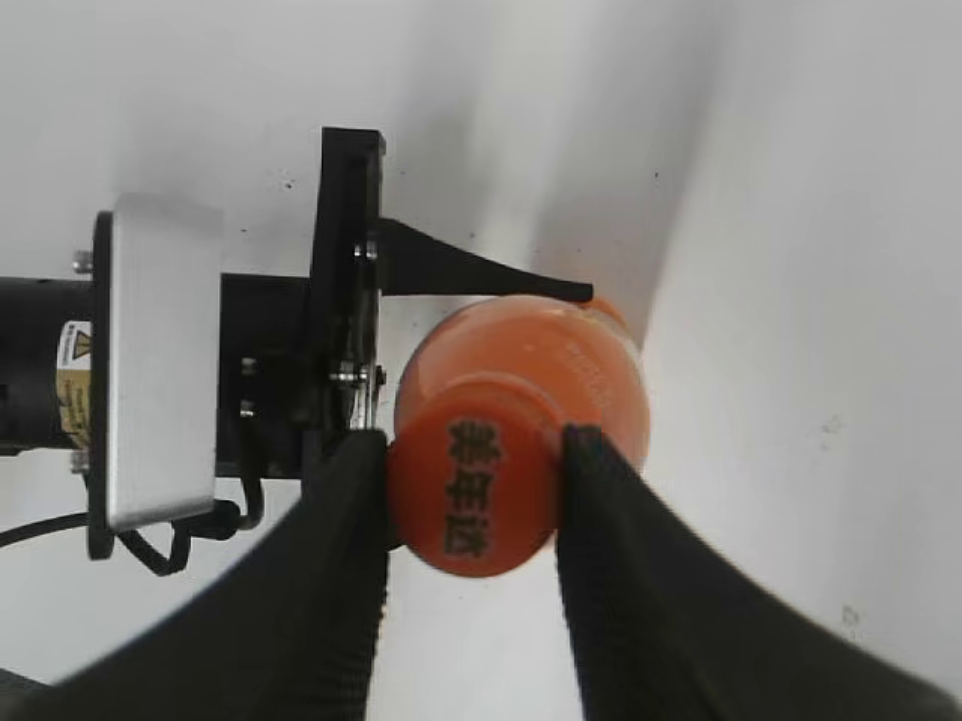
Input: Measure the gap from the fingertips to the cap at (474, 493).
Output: Approximately 6 mm.
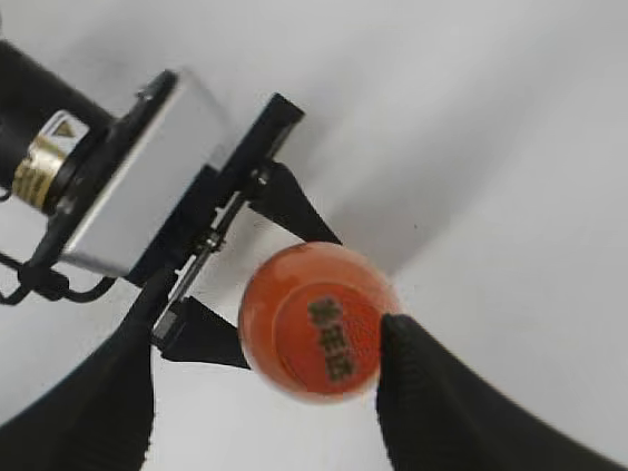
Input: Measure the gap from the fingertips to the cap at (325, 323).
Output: Approximately 29 mm.
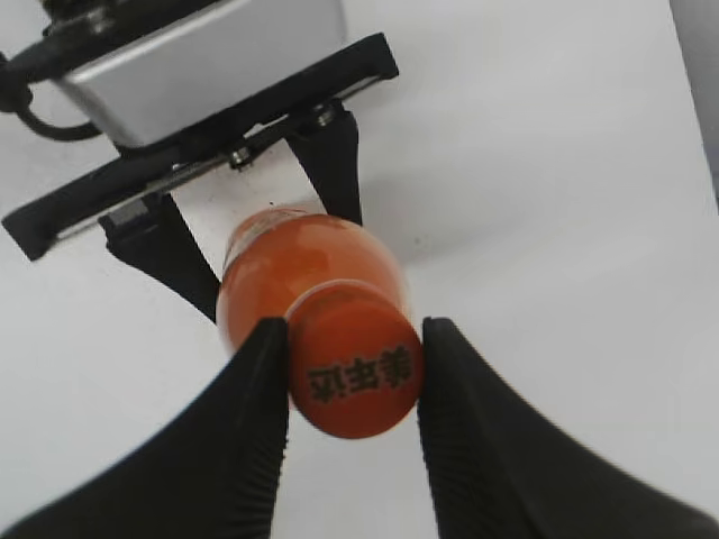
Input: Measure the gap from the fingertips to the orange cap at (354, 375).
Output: Approximately 8 mm.
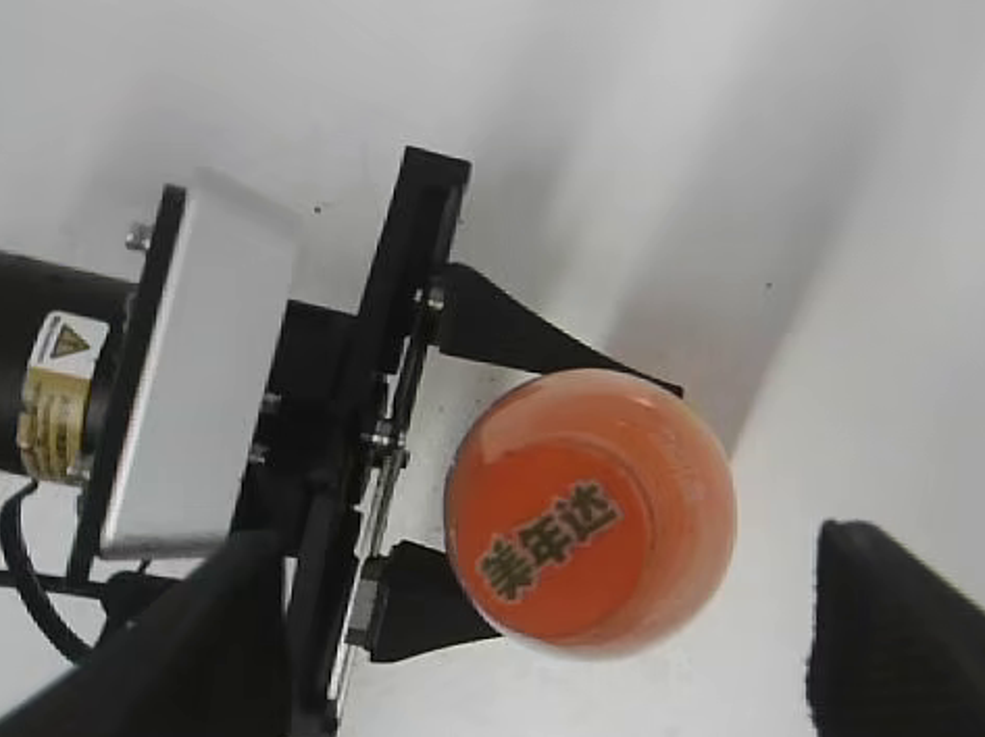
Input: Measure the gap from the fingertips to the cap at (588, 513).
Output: Approximately 34 mm.
